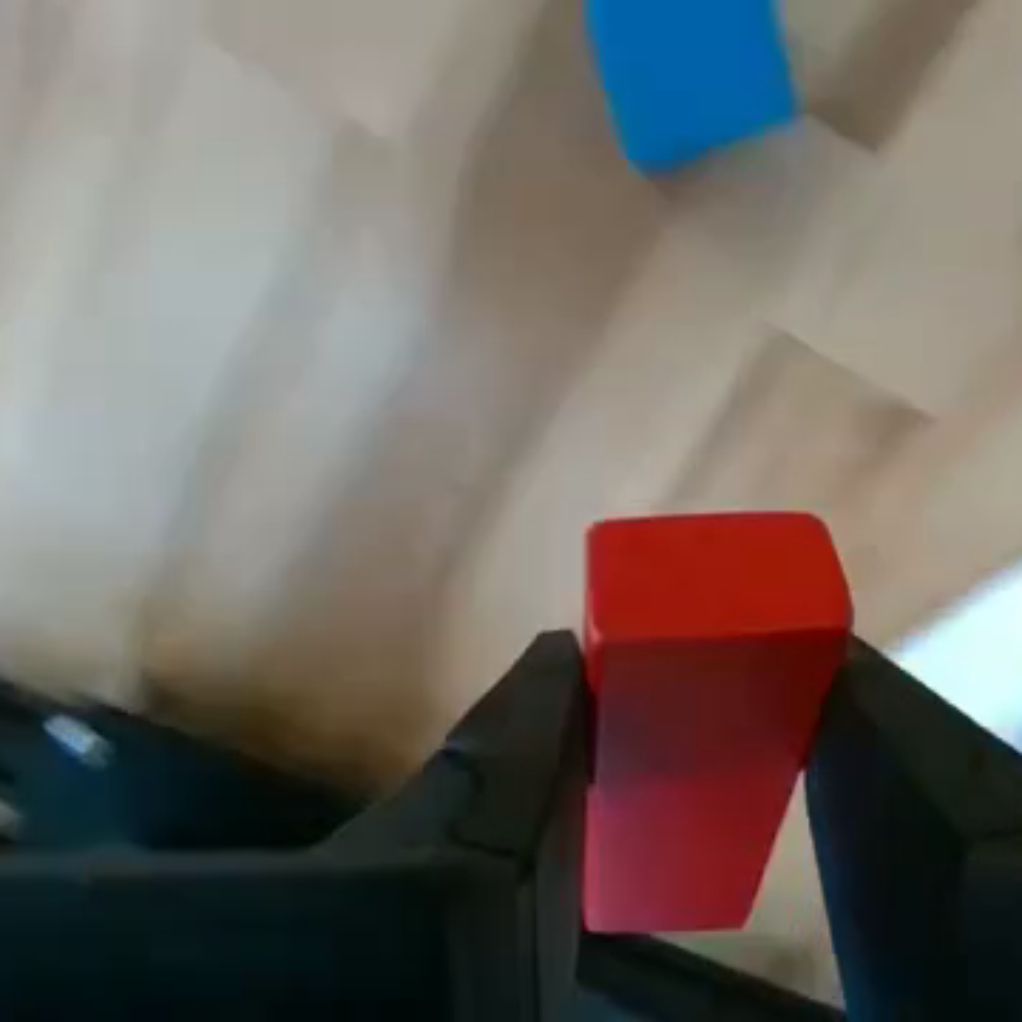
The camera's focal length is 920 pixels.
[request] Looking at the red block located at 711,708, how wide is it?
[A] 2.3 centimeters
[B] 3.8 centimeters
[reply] [A] 2.3 centimeters
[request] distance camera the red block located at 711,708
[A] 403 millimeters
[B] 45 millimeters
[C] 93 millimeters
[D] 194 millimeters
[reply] [C] 93 millimeters
